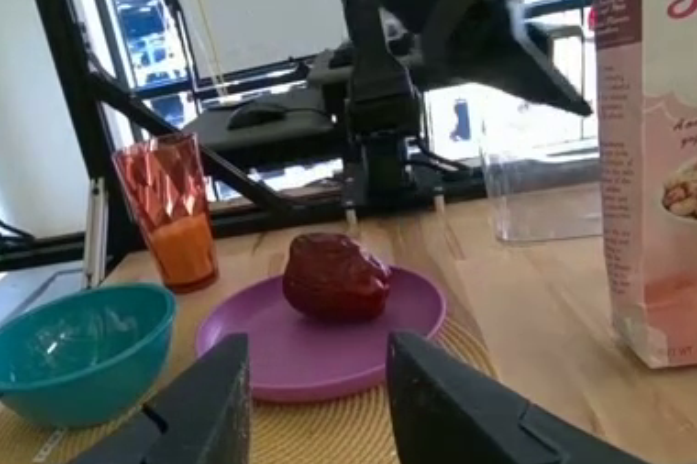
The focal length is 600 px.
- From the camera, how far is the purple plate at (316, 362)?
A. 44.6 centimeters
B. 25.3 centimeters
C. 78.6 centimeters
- A
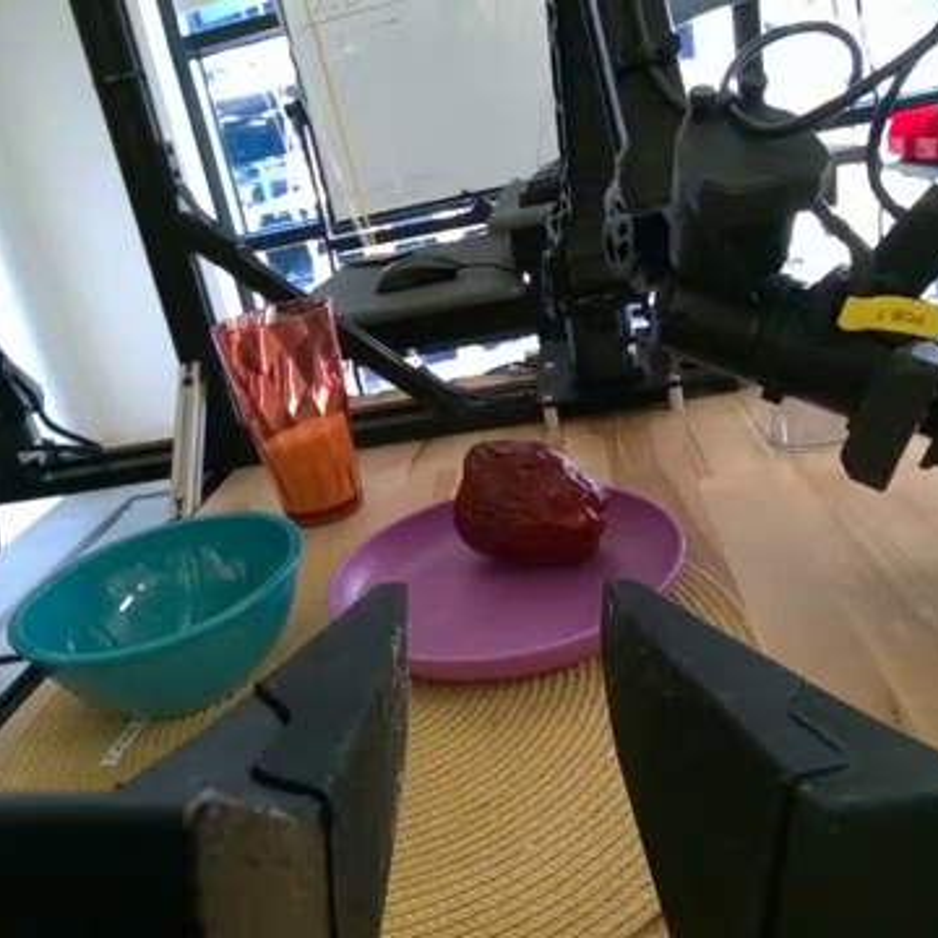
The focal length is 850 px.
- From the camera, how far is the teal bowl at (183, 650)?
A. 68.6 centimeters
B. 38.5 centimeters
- B
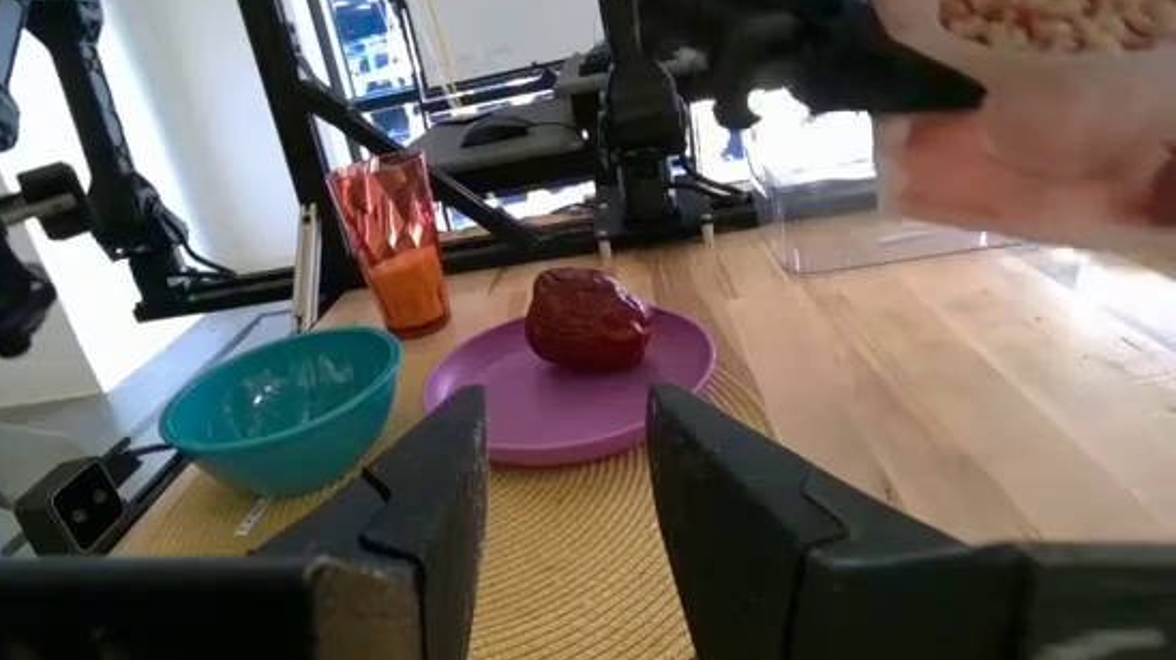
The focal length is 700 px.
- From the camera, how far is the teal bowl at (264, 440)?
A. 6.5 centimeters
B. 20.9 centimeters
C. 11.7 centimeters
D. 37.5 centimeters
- D
